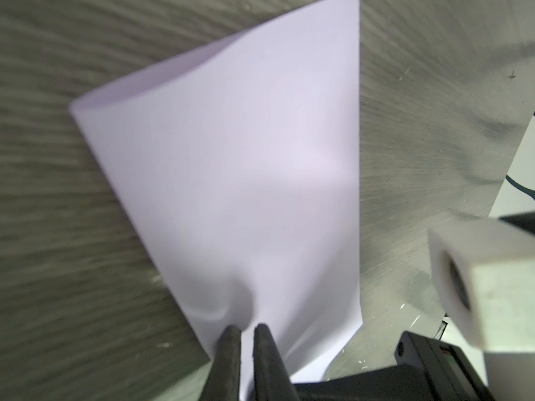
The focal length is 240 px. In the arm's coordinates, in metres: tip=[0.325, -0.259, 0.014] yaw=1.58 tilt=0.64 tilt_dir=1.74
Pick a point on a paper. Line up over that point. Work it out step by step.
Paper: pixel (223, 135)
Spot straight below the gripper: (236, 334)
Error right in the image ~ -0.005 m
Error up in the image ~ 0.074 m
Image right, in the arm's axes = (cos(yaw), sin(yaw)) = (cos(1.58), sin(1.58)) = (-0.009, 1.000)
Image up, in the arm's axes = (-sin(yaw), cos(yaw)) = (-1.000, -0.009)
Move = error right * image right + error up * image up = -0.005 * (-0.009, 1.000) + 0.074 * (-1.000, -0.009) = (-0.074, -0.006) m
Target = tip + move = (0.325, -0.259) + (-0.074, -0.006) = (0.251, -0.265) m
Length of the move = sqrt((-0.074)**2 + (-0.006)**2) = 0.074 m
Lined up before the move (within 0.02 m)? 0.074 >= 0.02, so no
